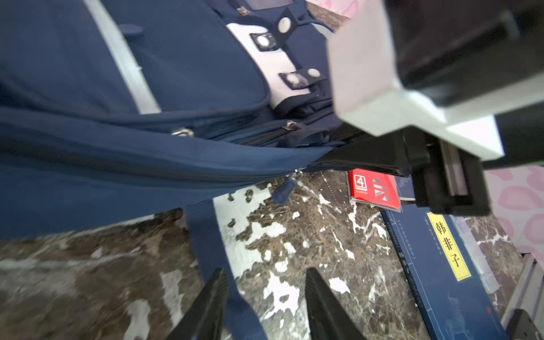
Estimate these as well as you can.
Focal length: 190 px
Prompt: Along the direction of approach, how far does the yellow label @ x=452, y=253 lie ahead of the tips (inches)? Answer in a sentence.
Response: Along where the gripper points, the separation between its tips and the yellow label @ x=452, y=253 is 5.6 inches.

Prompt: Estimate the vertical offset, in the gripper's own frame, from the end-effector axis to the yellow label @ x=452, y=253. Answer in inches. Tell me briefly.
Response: Move 5.9 inches down.

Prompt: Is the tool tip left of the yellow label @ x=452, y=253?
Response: Yep

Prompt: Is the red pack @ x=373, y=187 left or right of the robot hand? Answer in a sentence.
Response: Relative to the gripper, the red pack @ x=373, y=187 is on the right.

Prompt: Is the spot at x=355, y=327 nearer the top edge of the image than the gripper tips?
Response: Nope.

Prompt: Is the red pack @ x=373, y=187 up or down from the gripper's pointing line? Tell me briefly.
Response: The gripper should go down.

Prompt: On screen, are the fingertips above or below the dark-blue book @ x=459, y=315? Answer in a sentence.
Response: In the picture, the fingertips are above the dark-blue book @ x=459, y=315.

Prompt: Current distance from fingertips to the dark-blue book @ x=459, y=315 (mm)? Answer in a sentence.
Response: The gap between the jaw tips and the dark-blue book @ x=459, y=315 is about 322 millimeters.

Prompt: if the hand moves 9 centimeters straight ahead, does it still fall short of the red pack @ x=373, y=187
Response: Yep

